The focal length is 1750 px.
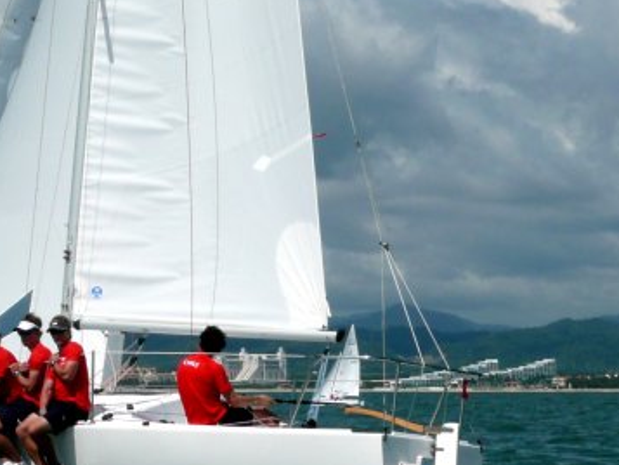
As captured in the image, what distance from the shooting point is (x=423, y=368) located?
18.1 m

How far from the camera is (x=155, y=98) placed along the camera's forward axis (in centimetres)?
1907

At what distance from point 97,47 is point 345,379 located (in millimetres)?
13443

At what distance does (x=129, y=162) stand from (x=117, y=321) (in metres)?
1.74

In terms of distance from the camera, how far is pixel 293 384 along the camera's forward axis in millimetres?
19860

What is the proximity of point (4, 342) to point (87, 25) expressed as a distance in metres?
3.85

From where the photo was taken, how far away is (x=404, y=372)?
793 inches

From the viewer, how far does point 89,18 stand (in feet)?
62.1

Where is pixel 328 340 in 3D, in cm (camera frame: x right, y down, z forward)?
(20, 118, 1937)

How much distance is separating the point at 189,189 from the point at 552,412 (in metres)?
58.5

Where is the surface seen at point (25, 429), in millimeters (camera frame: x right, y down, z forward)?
(-2710, 1883, 16645)

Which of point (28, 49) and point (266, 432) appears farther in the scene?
point (28, 49)

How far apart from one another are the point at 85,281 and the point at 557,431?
102 feet

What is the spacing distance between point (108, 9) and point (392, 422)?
5.39m

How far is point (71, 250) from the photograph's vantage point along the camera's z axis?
61.3 ft

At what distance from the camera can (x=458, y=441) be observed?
18526mm

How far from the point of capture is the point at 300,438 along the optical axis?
1659cm

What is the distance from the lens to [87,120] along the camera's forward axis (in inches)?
739

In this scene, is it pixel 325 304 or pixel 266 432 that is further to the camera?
pixel 325 304

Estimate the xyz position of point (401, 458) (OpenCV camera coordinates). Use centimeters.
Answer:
(88, 220, 1732)
